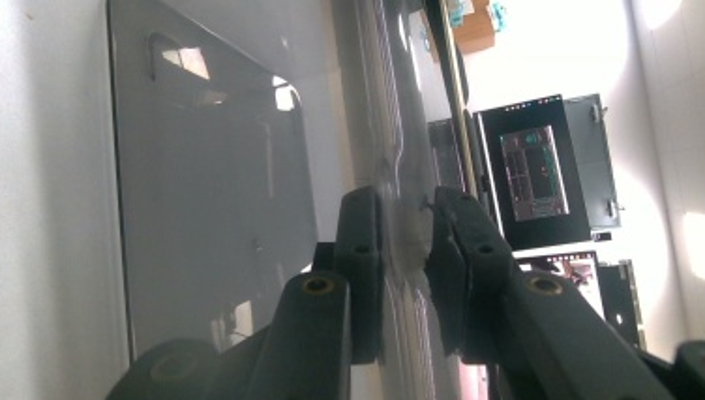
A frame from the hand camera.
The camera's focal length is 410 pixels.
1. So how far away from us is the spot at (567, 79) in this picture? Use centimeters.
398.3
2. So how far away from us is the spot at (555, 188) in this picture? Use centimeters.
160.3
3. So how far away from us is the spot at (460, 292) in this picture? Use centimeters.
7.7
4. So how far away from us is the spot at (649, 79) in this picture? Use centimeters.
374.1
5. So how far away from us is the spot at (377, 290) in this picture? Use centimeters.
7.8
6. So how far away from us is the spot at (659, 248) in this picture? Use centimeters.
380.5
